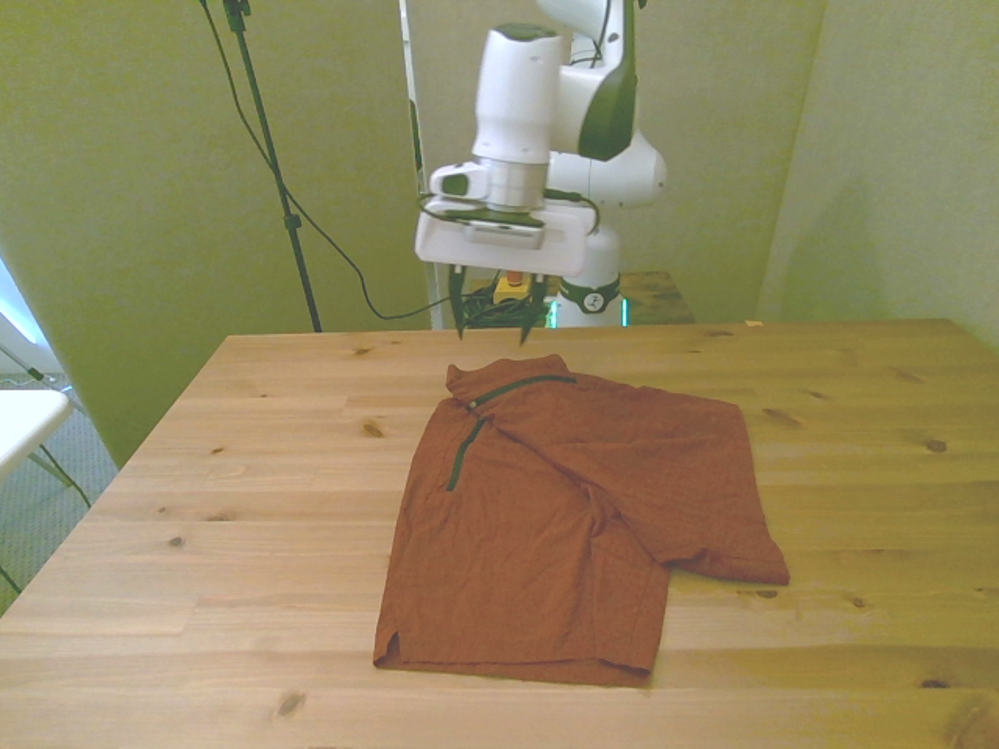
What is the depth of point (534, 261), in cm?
71.8
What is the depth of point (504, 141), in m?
0.636
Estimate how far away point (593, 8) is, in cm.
75.6
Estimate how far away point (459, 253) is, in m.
0.715
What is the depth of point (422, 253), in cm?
71.5
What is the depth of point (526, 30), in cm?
60.5
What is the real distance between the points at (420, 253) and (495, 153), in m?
0.146
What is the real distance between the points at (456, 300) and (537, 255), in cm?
11.5
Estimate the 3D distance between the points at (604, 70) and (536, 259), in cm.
22.6
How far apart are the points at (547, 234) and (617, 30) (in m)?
0.265
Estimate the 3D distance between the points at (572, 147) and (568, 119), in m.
0.035
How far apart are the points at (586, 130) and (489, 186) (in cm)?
13.6
